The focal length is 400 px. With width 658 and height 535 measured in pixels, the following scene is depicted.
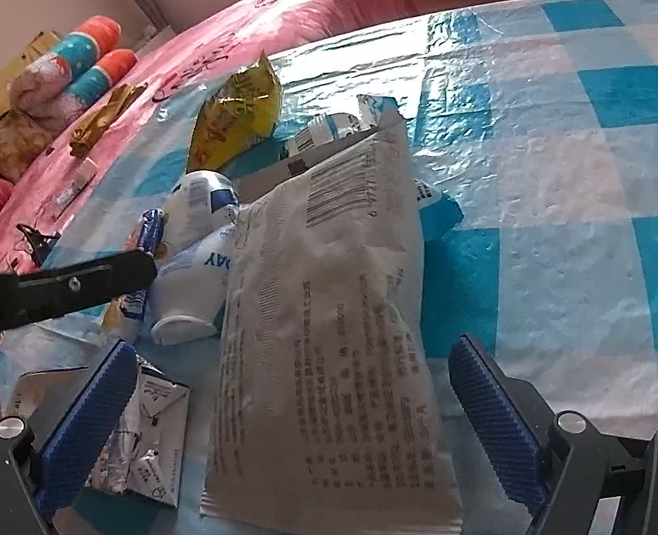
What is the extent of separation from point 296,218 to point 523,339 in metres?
0.088

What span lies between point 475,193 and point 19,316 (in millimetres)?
187

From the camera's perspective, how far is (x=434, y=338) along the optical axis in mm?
137

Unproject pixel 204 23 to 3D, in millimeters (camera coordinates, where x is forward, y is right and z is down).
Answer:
(1549, -559, -1113)

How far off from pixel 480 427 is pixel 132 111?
118.2 cm

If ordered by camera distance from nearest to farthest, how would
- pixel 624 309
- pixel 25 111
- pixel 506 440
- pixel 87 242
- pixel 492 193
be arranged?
1. pixel 506 440
2. pixel 624 309
3. pixel 492 193
4. pixel 87 242
5. pixel 25 111

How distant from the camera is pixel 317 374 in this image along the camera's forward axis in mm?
110

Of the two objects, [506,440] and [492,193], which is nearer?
[506,440]

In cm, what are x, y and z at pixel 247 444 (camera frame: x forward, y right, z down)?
(11.9, -2.5, 5.7)

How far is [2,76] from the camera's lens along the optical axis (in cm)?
165.3

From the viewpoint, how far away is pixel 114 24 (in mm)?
1755

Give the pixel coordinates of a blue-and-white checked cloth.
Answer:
(655, 223)

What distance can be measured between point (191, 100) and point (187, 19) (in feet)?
9.431

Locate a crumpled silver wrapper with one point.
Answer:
(143, 446)

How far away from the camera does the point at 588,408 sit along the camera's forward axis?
9.9cm

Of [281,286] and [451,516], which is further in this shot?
[281,286]

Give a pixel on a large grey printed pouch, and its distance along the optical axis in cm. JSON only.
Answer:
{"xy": [333, 354], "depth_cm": 10.9}

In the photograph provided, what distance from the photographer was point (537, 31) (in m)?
0.219

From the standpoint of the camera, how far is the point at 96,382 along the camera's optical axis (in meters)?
0.085

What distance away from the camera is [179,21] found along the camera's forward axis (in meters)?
2.544
